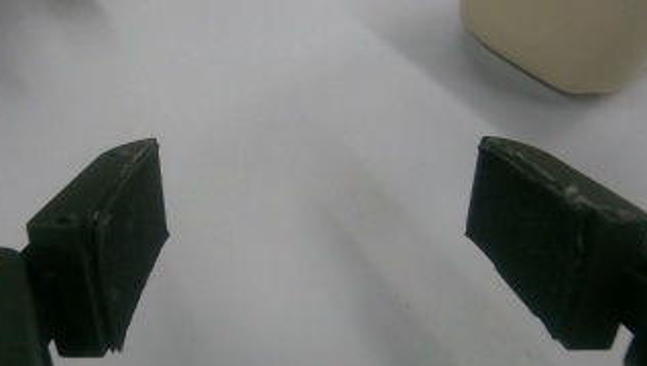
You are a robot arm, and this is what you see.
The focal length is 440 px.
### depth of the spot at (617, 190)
17.4 centimetres.

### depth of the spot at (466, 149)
18.9 centimetres.

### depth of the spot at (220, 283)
17.3 centimetres.

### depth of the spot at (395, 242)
17.3 centimetres.

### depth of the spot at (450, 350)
15.2 centimetres.

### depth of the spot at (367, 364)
15.3 centimetres.

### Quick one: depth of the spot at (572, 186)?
8.3 centimetres.

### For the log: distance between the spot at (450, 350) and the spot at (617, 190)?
8.9 centimetres.

